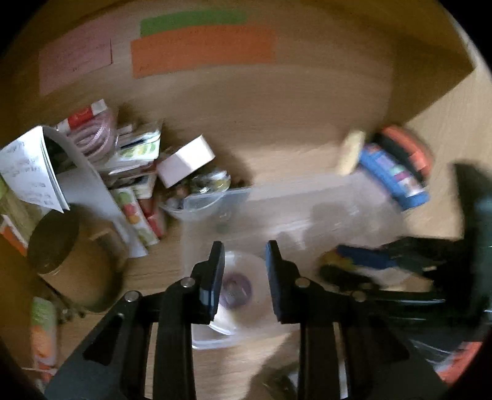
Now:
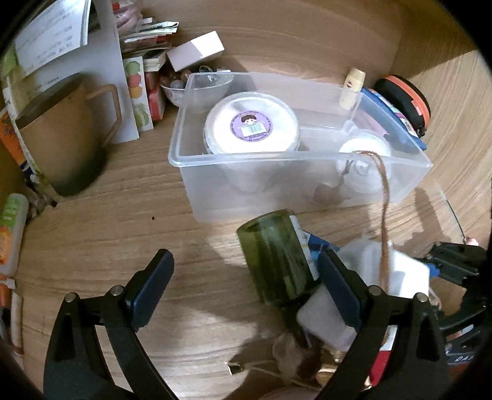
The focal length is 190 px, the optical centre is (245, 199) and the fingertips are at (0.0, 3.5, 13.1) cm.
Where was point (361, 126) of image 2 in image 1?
[360, 206]
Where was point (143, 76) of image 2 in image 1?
[137, 205]
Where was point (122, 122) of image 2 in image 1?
[128, 248]
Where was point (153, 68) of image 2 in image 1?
[144, 195]
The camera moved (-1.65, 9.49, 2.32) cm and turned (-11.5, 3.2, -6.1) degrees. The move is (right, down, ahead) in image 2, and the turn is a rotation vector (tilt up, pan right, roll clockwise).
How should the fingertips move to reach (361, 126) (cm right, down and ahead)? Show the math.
Same point in image 1: (360, 206)
Lens distortion: too large to triangulate
Depth ≈ 24.2 cm
Right of the camera ≈ 18.2 cm
Down from the camera ≈ -11.6 cm
From the fingertips = (right, down, depth) - fingertips = (18.2, -11.6, 24.2) - (0.0, 3.5, 13.1) = (18.2, -15.1, 11.1) cm
Between the fingers? no
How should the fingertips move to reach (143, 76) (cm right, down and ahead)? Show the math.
Same point in image 1: (137, 205)
Lens distortion: too large to triangulate
Depth ≈ 15.8 cm
Right of the camera ≈ -11.5 cm
Down from the camera ≈ -13.9 cm
From the fingertips = (right, down, depth) - fingertips = (-11.5, -13.9, 15.8) - (0.0, 3.5, 13.1) = (-11.5, -17.4, 2.7) cm
Between the fingers? no
